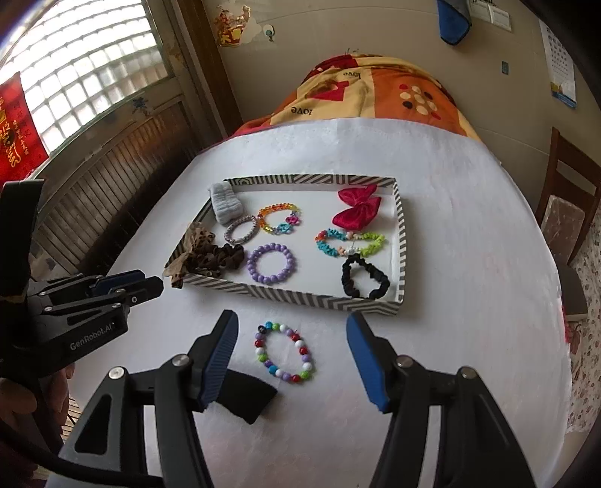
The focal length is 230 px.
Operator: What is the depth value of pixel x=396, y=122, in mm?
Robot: 401 mm
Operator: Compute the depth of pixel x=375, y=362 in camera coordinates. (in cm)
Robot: 7.7 cm
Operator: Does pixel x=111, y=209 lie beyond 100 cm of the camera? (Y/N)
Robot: N
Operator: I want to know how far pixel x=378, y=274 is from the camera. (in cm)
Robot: 26.3 cm
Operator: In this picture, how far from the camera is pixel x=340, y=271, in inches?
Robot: 11.5 in
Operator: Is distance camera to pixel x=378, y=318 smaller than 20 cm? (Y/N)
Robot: N
